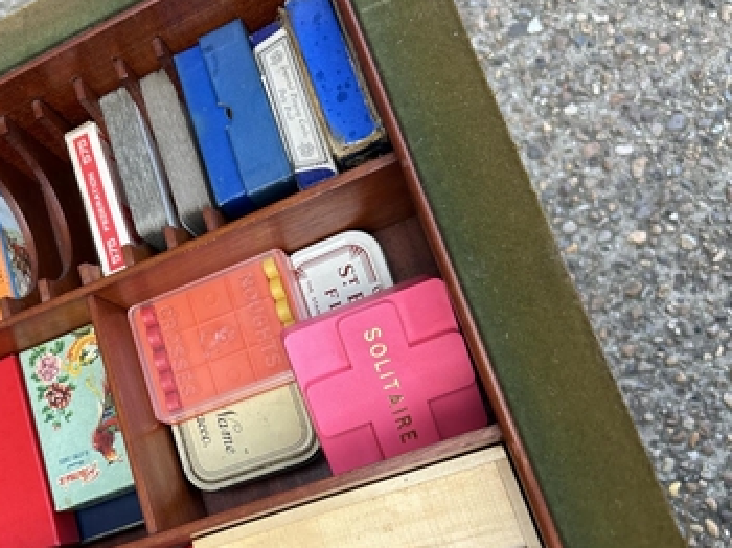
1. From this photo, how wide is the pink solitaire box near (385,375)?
8.9 cm
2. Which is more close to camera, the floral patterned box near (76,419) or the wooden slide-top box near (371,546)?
The wooden slide-top box
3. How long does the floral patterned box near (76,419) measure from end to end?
9.9 cm
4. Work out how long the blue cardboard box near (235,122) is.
10.1 cm
